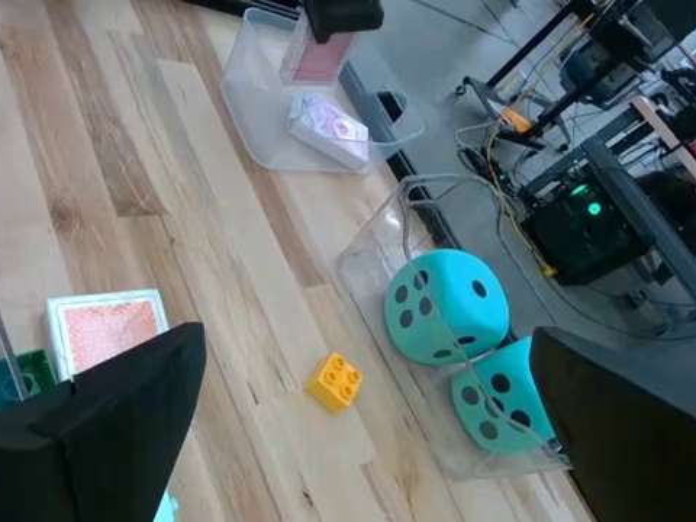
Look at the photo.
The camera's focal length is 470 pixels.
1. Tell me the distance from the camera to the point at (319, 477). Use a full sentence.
Along the camera's viewing axis, the point at (319, 477) is 32.8 centimeters out.
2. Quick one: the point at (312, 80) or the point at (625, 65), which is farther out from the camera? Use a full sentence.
In this photo, of the point at (625, 65) and the point at (312, 80), the more distant one is the point at (625, 65).
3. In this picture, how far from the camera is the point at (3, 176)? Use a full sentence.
The z-distance from the camera to the point at (3, 176) is 30.4 centimeters.
